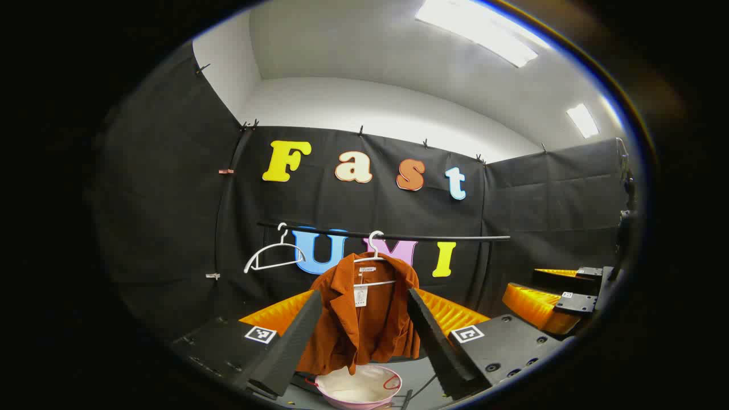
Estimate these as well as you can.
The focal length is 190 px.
Input: distance from camera to the rust-orange jacket near <364, 316>?
Output: roughly 54.3 centimetres
Input: Which one is farther, camera-wise: the spot at pixel <287, 279> or the black rail near <444, 238>?
Output: the spot at pixel <287, 279>
Input: How far into the scene is the spot at pixel <336, 177>, counting from the camera?
Output: roughly 105.8 centimetres
Input: Distance from camera to the spot at pixel <456, 114>: does it exceed 410 centimetres? (Y/N)
Output: N
Input: How far back from the lens is the spot at pixel <503, 150>?
Output: roughly 168.9 centimetres
Input: what depth is the spot at pixel <310, 242> at
Output: roughly 95.9 centimetres
Input: If you measured straight from the rust-orange jacket near <364, 316> to the black rail near <444, 238> with a ruler, what would you get?
Output: roughly 41.4 centimetres
Input: Does the spot at pixel <223, 227> sit beyond the 200 centimetres mark from the camera? (Y/N)
Output: N
